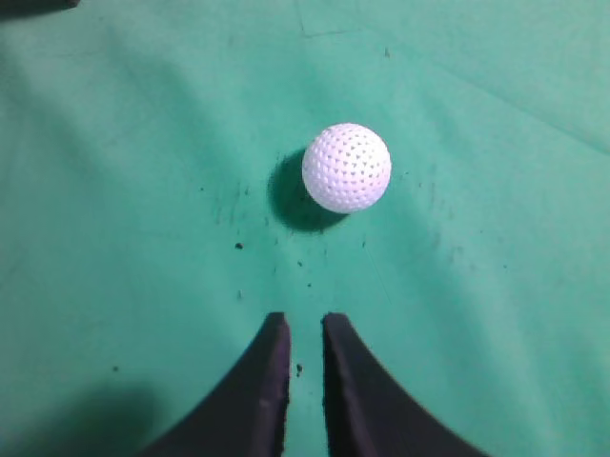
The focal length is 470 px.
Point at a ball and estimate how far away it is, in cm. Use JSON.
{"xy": [348, 167], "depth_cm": 20.2}
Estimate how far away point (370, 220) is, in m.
0.23
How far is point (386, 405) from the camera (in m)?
0.08
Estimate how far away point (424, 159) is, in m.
0.24
